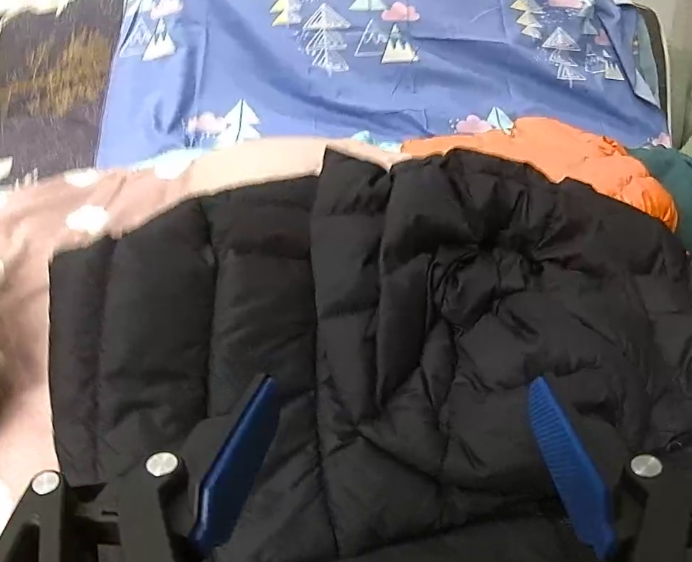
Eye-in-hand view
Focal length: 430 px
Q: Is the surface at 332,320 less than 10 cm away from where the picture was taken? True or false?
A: false
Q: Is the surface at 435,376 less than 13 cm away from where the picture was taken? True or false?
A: false
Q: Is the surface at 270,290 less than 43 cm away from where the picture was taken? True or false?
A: true
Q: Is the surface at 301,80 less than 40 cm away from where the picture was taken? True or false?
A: false
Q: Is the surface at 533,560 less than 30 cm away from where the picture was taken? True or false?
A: true
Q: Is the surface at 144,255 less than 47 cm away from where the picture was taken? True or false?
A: true
